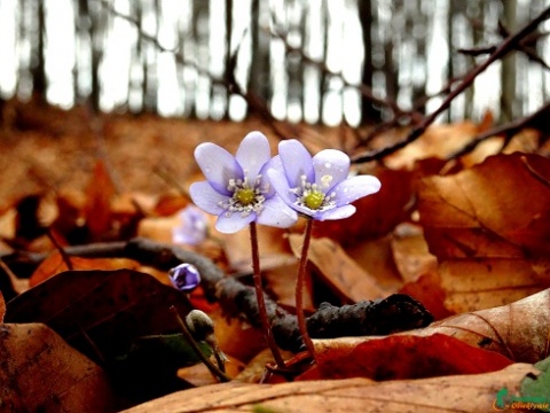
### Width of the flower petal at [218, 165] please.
roughly 0.3 in

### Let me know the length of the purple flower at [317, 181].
roughly 1.0 in

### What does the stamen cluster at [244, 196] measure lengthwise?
roughly 0.5 in

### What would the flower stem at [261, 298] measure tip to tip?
roughly 1.4 in

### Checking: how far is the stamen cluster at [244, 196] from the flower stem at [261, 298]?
roughly 1.0 in

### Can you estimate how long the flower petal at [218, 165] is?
roughly 0.6 in

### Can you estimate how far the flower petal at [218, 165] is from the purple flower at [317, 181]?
roughly 1.0 in

